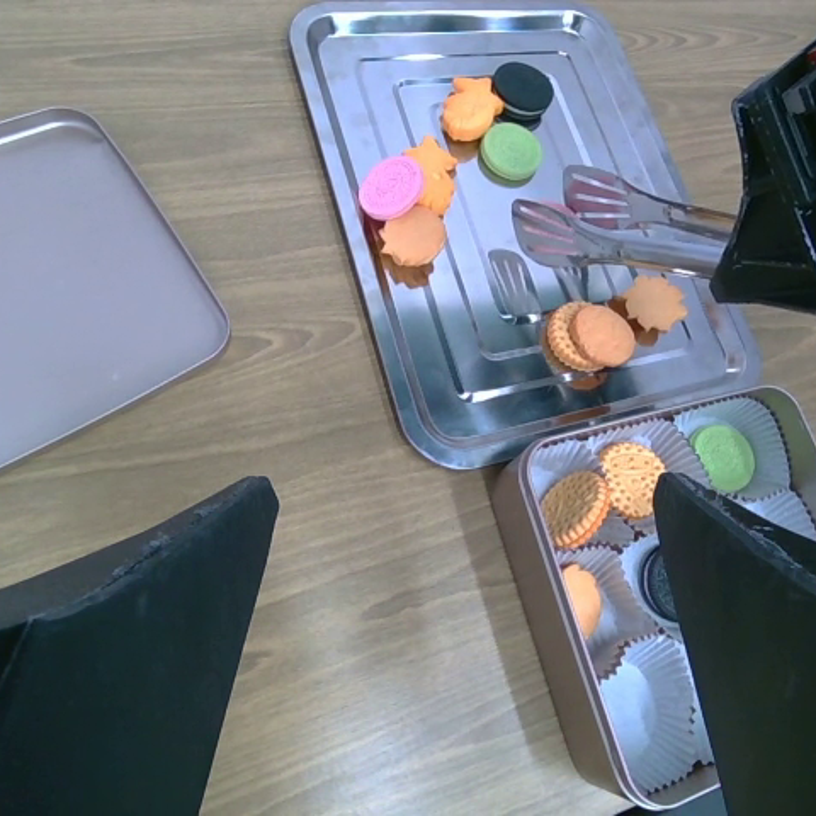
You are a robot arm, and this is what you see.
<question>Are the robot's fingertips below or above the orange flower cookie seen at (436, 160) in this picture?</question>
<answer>Below.</answer>
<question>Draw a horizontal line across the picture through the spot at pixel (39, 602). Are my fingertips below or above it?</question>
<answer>Above.</answer>
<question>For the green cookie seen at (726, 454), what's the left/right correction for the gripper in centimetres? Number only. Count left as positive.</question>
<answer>-16.8</answer>
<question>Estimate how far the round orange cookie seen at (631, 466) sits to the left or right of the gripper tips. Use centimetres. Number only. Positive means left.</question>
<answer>-10.1</answer>
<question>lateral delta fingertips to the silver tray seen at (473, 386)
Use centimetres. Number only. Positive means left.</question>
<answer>-0.5</answer>
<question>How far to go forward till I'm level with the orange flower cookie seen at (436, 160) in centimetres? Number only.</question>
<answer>32.8</answer>
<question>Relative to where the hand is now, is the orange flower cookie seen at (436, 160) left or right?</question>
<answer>left</answer>
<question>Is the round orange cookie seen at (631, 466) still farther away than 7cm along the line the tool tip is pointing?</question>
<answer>Yes.</answer>
